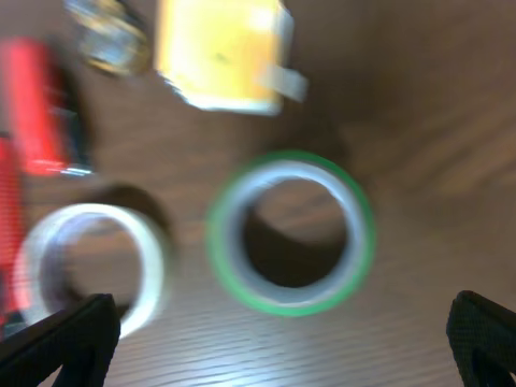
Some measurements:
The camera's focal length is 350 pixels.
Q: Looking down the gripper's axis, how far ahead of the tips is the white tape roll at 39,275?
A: 110 mm along the approach axis.
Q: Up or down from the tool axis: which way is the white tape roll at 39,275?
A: Shift down.
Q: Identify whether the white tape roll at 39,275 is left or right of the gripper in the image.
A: Confirmed: left.
